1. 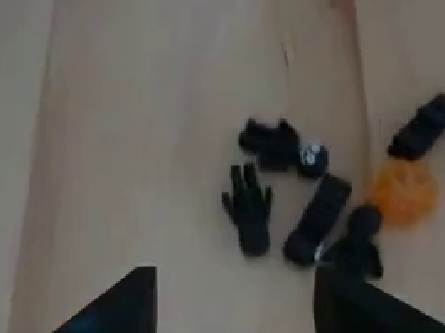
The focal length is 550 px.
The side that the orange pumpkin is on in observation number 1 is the right.
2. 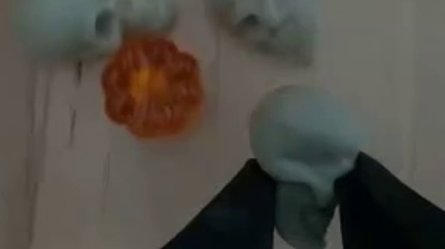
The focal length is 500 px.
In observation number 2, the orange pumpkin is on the left.
